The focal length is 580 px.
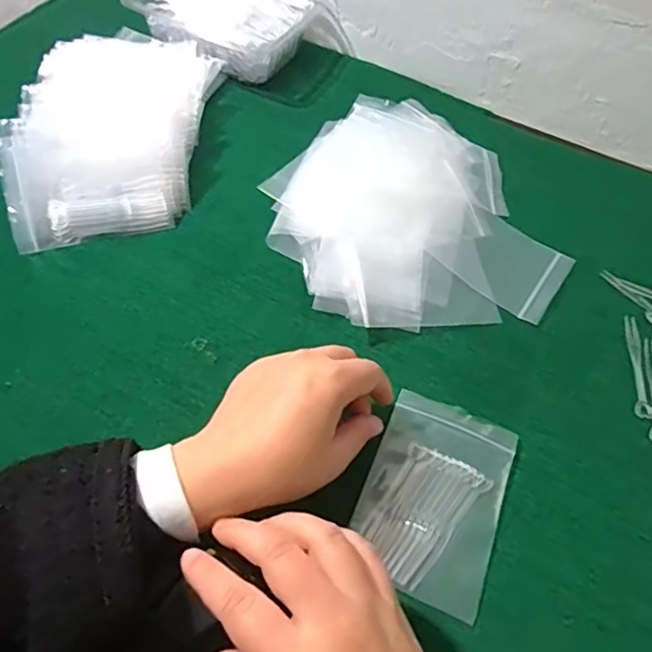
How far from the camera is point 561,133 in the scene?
58.6cm

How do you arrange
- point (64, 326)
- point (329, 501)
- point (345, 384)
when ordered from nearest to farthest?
1. point (345, 384)
2. point (329, 501)
3. point (64, 326)

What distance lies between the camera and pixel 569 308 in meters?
0.459

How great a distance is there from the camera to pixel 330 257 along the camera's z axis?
1.466 feet

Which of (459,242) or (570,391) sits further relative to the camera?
(459,242)

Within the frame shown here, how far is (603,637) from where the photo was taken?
0.333 metres

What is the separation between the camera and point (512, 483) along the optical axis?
0.377 m

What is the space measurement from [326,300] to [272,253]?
0.065 metres

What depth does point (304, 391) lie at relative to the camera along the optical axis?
0.310 meters

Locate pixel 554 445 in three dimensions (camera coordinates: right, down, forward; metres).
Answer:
(0.151, 0.079, 0.397)

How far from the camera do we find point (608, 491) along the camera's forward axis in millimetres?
380

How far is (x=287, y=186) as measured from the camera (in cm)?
48.8

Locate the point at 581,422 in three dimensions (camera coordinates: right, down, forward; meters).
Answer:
(0.173, 0.065, 0.408)

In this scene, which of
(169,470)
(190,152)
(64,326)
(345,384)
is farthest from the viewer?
(190,152)

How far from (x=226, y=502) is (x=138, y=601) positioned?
0.191 ft

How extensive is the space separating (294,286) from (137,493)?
216mm

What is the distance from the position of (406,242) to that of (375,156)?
0.296 ft

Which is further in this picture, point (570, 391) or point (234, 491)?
point (570, 391)

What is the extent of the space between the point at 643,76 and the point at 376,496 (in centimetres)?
43.2

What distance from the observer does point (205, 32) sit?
1.874ft

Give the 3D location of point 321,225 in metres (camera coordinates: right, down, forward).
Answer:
(-0.004, -0.079, 0.459)

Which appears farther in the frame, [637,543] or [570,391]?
[570,391]

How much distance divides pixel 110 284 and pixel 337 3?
379 mm
